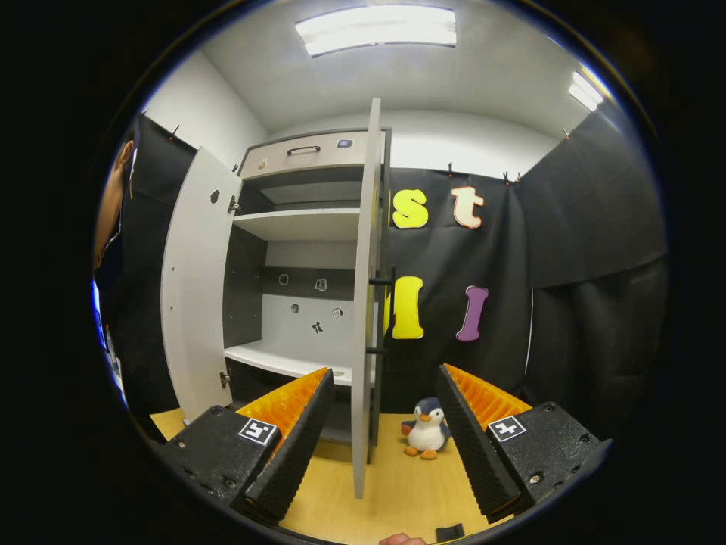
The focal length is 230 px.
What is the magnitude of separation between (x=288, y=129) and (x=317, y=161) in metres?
1.273

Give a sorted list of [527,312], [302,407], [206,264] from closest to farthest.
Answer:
1. [302,407]
2. [206,264]
3. [527,312]

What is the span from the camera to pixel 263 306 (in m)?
0.883

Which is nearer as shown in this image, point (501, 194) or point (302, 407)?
point (302, 407)

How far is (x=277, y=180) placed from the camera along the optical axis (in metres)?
0.708

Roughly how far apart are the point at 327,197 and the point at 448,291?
0.754m

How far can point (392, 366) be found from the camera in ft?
3.455

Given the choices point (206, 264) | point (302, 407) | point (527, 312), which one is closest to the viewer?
point (302, 407)

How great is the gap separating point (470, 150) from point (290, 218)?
52.81 inches

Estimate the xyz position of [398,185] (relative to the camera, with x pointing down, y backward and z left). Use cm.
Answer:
(-54.8, -116.1, -18.3)

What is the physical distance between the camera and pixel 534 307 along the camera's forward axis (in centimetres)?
98.1

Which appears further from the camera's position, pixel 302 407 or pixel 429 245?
pixel 429 245

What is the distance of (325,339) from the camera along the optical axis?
2.740 feet

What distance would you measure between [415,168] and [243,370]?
1.407 meters

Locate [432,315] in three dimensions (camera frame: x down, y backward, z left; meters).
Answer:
(0.235, -1.076, -0.343)

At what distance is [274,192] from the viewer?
804mm

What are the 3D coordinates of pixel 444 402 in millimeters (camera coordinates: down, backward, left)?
(91, -113, -50)

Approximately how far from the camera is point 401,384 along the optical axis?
1031 millimetres

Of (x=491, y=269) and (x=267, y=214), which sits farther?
(x=491, y=269)

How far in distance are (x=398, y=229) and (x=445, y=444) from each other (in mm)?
1109

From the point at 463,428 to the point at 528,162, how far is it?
6.178ft

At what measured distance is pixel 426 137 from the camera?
124.9 centimetres

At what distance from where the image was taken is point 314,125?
4.527 ft
